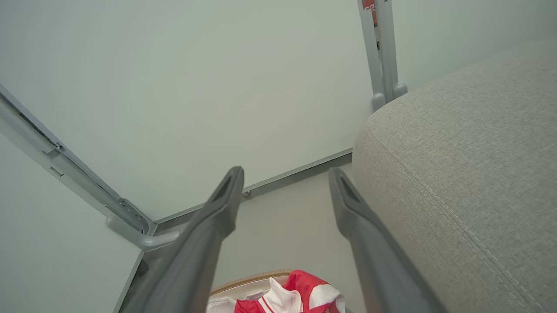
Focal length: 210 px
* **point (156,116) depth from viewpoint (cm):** 63.1
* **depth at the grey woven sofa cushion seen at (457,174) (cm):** 22.4
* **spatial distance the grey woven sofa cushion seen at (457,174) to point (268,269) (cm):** 52.9
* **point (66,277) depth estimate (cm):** 51.1
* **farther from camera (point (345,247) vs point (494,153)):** point (345,247)
